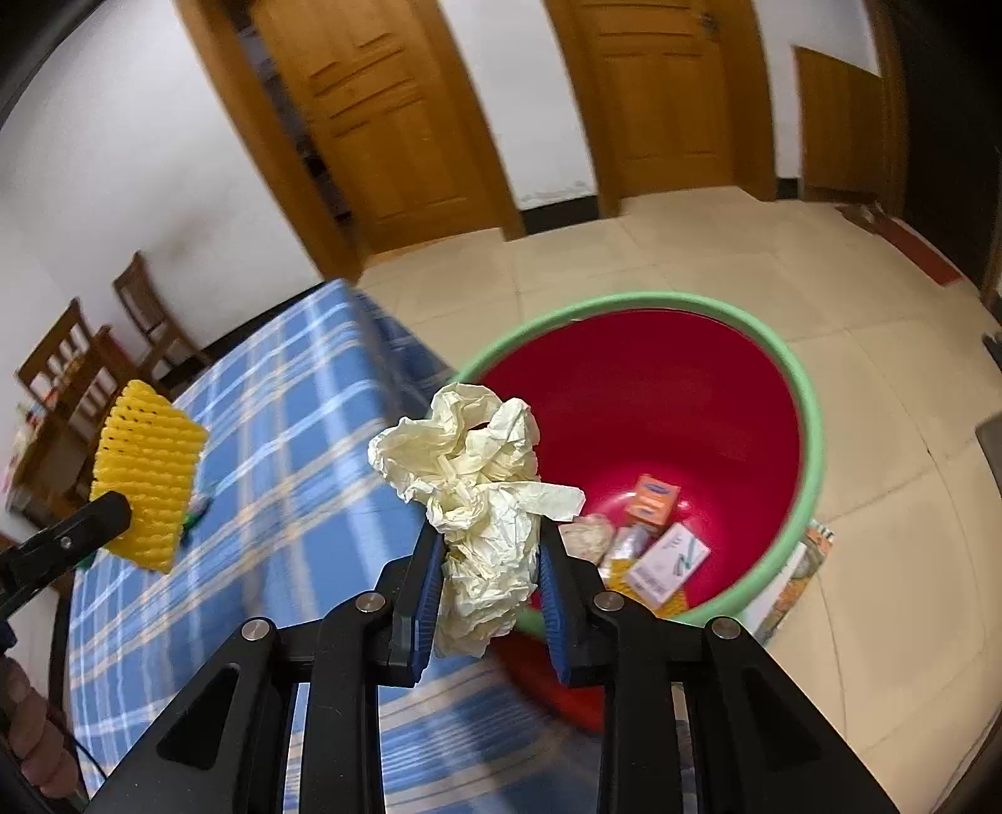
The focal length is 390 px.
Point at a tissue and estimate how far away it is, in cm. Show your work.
Pixel: (475, 479)
Opposite edges: (444, 387), (521, 604)
Apparent size = sqrt((521 - 444)**2 + (604 - 387)**2) = 230 px
Real size ~ 7.0 cm
Distance = focal length * real size / apparent size = 390 * 7.0 / 230 = 11.9 cm
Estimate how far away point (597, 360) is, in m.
0.308
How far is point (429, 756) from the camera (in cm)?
10.3
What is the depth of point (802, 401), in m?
0.157
